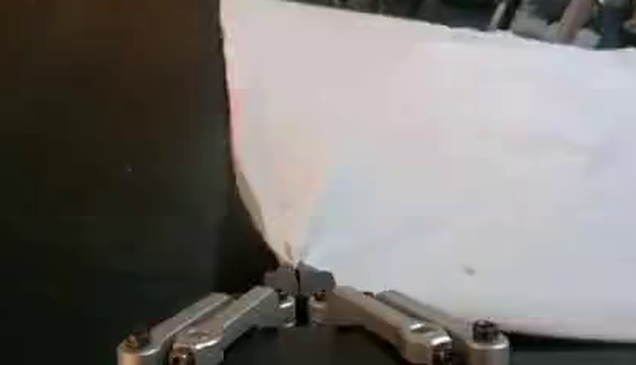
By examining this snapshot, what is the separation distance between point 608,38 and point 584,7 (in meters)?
1.672

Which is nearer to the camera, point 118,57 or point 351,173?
point 351,173

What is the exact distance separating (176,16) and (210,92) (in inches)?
6.36

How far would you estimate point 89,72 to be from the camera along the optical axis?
41.2cm

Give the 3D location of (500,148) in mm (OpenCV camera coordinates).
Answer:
(148, -29, 442)

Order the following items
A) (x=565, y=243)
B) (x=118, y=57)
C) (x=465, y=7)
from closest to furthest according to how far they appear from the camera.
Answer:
(x=565, y=243)
(x=118, y=57)
(x=465, y=7)

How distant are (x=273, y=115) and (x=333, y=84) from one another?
0.089 metres

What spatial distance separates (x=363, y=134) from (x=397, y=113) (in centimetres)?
5.4

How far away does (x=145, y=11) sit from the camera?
1.741ft

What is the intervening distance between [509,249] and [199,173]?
0.664 ft

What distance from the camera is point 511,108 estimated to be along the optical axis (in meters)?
0.504

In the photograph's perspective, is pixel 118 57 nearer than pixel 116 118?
No

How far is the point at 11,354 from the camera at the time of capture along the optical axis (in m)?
0.216

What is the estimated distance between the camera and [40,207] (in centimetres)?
28.5

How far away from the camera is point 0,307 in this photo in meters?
0.232

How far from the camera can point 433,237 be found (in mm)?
335

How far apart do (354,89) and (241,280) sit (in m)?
0.254

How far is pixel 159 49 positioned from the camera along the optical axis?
0.469 m

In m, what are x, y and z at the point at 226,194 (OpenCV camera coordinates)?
(-0.059, 0.007, 0.329)

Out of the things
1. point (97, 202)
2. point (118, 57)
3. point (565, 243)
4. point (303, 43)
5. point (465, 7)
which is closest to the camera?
point (97, 202)

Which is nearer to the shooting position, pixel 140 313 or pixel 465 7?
pixel 140 313

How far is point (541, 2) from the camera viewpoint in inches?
128.18

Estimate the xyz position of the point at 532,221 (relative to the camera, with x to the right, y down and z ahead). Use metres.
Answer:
(0.143, 0.026, 0.369)
